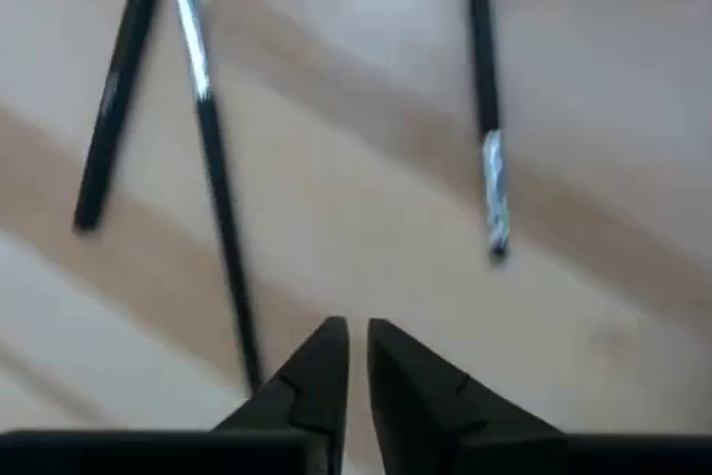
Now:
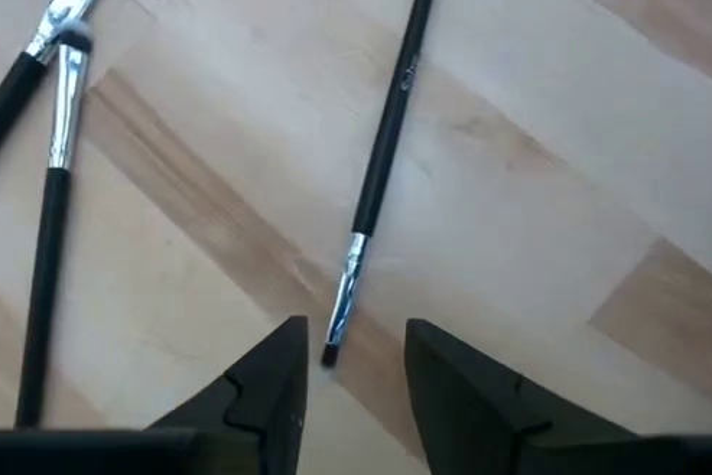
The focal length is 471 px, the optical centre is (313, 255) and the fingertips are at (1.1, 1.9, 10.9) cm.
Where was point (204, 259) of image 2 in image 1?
[363, 150]
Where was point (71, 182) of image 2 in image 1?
[217, 103]
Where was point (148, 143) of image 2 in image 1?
[280, 49]
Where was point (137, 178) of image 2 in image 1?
[279, 86]
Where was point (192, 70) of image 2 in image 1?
out of view
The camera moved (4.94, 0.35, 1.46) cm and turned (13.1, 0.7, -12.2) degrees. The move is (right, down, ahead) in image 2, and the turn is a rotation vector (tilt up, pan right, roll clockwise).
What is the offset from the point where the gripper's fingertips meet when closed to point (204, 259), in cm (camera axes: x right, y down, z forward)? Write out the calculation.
Same point in image 1: (363, 150)
Lens distortion: small
Without the rotation = (363, 150) rotated by (-13.1, -0.7, 12.2) degrees = (365, 271)
Shift in x = 365 − 204 = 161 px
Pixels from centre = 365 − 313 = 52 px
Depth = (focal length × move right − pixels from centre × move ahead) ÷ shift = (471 × 4.94 − 52 × 1.46) ÷ 161 = (2326.74 − 75.92) ÷ 161 = 2250.82 ÷ 161 = 14.0 cm
Right of the camera = (x − centre x) × depth ÷ focal length = (204 − 313) × 14.0 ÷ 471 = -3.2 cm
Down from the camera = (y − centre y) × depth ÷ focal length = (259 − 255) × 14.0 ÷ 471 = 0.1 cm
From the fingertips = (right, down, depth) − fingertips = (-3.2, 0.1, 14.0) − (1.1, 1.9, 10.9) = (-4.3, -1.8, 3.1) cm
Is that point where the fingertips would close? no
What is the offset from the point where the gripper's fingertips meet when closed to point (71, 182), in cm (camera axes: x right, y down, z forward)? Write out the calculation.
Same point in image 1: (217, 103)
Lens distortion: small
Without the rotation = (217, 103) rotated by (-13.1, -0.7, 12.2) degrees = (237, 198)
Shift in x = 237 − 71 = 166 px
Pixels from centre = 237 − 313 = -76 px
Depth = (focal length × move right − pixels from centre × move ahead) ÷ shift = (471 × 4.94 − (-76) × 1.46) ÷ 166 = (2326.74 − (-110.96)) ÷ 166 = 2437.7 ÷ 166 = 14.7 cm
Right of the camera = (x − centre x) × depth ÷ focal length = (71 − 313) × 14.7 ÷ 471 = -7.6 cm
Down from the camera = (y − centre y) × depth ÷ focal length = (182 − 255) × 14.7 ÷ 471 = -2.3 cm
From the fingertips = (right, down, depth) − fingertips = (-7.6, -2.3, 14.7) − (1.1, 1.9, 10.9) = (-8.7, -4.2, 3.8) cm
Is that point where the fingertips would close? no
